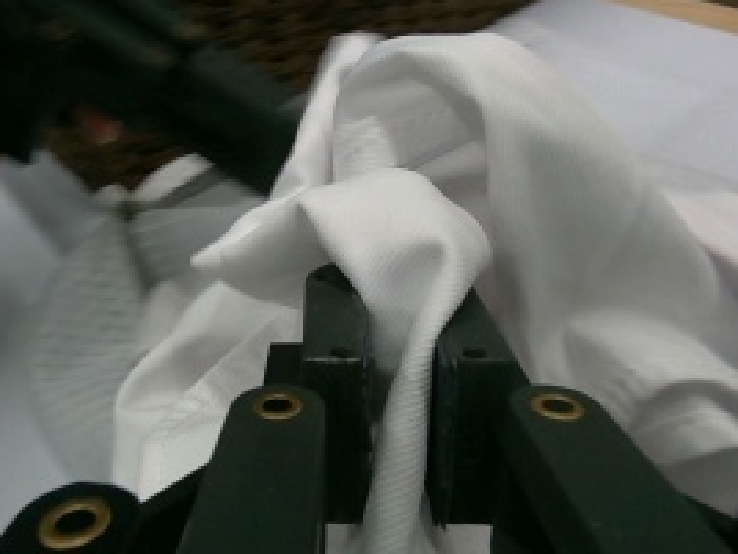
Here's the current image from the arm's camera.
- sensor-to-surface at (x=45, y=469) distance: 18.9cm
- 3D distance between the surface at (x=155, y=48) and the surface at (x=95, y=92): 1.7cm
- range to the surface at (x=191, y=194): 26.9cm
